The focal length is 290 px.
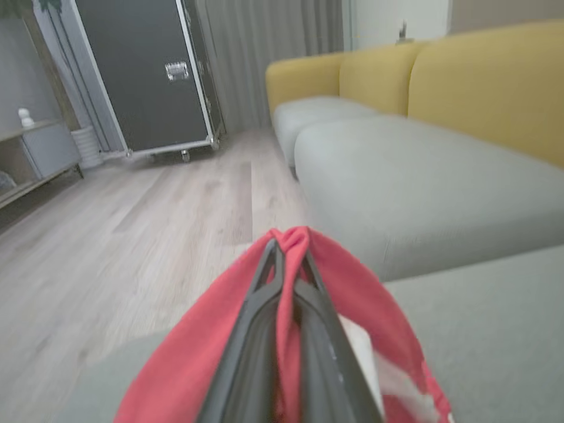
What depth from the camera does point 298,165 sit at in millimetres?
1436

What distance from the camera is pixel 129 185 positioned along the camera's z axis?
83.38 inches

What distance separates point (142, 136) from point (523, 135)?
7.828 ft

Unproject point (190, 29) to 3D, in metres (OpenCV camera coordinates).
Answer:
(-0.674, -1.337, 2.143)

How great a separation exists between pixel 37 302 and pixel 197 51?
2.122 m

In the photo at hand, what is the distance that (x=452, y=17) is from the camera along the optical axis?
4.936 feet

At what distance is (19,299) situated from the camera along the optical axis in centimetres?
107.1

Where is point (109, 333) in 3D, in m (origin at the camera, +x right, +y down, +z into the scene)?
(-0.543, 0.386, 0.880)

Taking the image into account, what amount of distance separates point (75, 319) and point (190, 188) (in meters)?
1.082

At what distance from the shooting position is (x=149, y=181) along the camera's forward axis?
213.2 centimetres

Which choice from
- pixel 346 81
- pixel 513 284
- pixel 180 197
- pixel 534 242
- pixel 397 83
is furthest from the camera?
pixel 346 81

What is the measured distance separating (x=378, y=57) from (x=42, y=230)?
7.233 ft

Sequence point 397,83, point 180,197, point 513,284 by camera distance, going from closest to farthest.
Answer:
point 513,284, point 397,83, point 180,197

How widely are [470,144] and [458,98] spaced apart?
30.6 cm

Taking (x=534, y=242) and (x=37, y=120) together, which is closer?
(x=534, y=242)

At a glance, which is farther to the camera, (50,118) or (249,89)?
(249,89)

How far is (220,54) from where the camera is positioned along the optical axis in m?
3.126

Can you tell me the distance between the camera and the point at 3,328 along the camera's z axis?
3.085 ft

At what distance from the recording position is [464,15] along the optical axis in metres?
1.417

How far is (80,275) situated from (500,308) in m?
1.385

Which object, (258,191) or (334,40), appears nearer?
(258,191)

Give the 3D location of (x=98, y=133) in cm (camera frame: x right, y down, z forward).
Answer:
(-203.8, -86.8, 321.7)

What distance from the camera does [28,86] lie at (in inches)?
93.36
